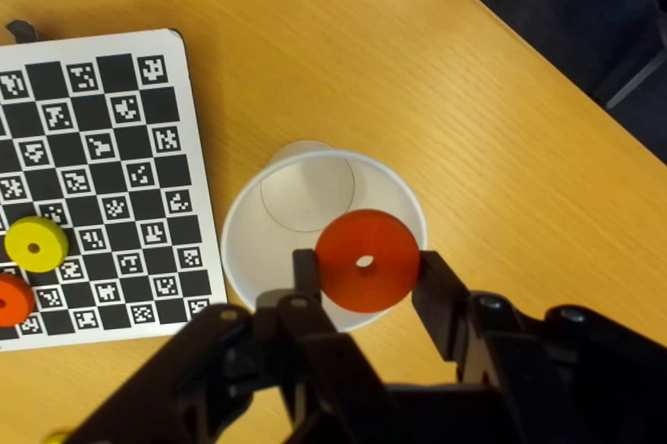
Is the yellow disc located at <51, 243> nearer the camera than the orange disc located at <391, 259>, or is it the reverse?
The orange disc
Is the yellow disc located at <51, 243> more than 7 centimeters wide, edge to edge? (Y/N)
N
